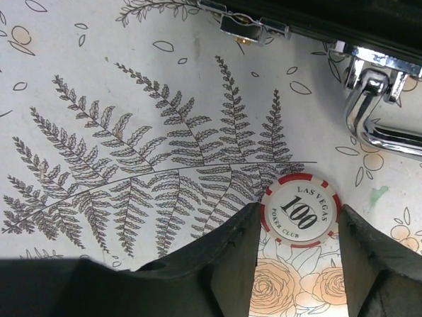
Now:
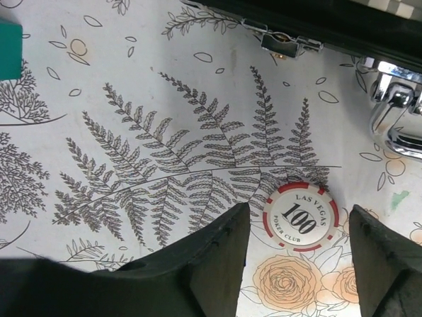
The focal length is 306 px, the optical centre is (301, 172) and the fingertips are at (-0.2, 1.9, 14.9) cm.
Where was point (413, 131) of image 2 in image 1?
[391, 123]
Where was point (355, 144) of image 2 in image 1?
[331, 137]
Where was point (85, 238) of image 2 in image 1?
[40, 248]
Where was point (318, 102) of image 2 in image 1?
[289, 94]
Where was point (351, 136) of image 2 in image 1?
[326, 129]
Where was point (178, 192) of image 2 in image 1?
[142, 194]
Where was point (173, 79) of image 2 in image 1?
[131, 70]
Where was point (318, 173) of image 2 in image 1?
[292, 169]
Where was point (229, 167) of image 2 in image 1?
[196, 166]
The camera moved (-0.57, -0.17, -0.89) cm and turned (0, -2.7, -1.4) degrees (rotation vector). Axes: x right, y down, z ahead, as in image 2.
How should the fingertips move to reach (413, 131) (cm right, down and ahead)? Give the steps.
In image 1: (391, 123)
Lens distortion: small
With the camera's turn undone = (391, 123) rotated by (0, 2.7, 1.4) degrees = (408, 125)
Disparity in y = 125 - 131 = -6 px, too small to triangulate
Depth by eye ≈ 14.5 cm
Right of the camera = (x - centre x) × depth / focal length = (413 - 301) × 14.5 / 306 = 5.3 cm
Down from the camera = (y - centre y) × depth / focal length = (131 - 172) × 14.5 / 306 = -1.9 cm
From the fingertips = (right, down, depth) - fingertips = (5.3, -1.9, 14.5) - (-0.2, 1.9, 14.9) = (5.5, -3.8, -0.4) cm
Would the fingertips close on that exact spot? no
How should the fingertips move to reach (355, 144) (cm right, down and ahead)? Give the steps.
In image 1: (331, 137)
Lens distortion: small
With the camera's turn undone = (331, 137) rotated by (0, 2.7, 1.4) degrees = (346, 138)
Disparity in x = 346 - 355 = -9 px, too small to triangulate
Depth by eye ≈ 14.8 cm
Right of the camera = (x - centre x) × depth / focal length = (355 - 301) × 14.8 / 306 = 2.6 cm
Down from the camera = (y - centre y) × depth / focal length = (144 - 172) × 14.8 / 306 = -1.4 cm
From the fingertips = (right, down, depth) - fingertips = (2.6, -1.4, 14.8) - (-0.2, 1.9, 14.9) = (2.8, -3.3, -0.1) cm
Would the fingertips close on that exact spot? no
